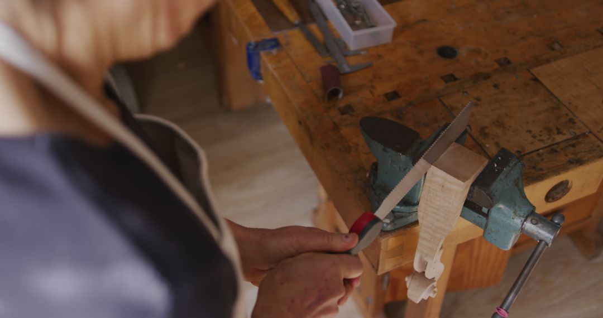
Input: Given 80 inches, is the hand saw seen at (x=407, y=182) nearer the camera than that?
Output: yes
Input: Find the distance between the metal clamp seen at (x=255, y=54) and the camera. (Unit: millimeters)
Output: about 1504 millimeters
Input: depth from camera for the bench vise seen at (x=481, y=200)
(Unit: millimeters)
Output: about 1137 millimeters
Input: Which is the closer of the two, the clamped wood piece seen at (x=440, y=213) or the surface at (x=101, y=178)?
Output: the surface at (x=101, y=178)
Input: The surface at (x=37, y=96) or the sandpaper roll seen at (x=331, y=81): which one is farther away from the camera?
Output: the sandpaper roll seen at (x=331, y=81)
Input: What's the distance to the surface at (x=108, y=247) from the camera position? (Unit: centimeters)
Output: about 80.5 centimeters
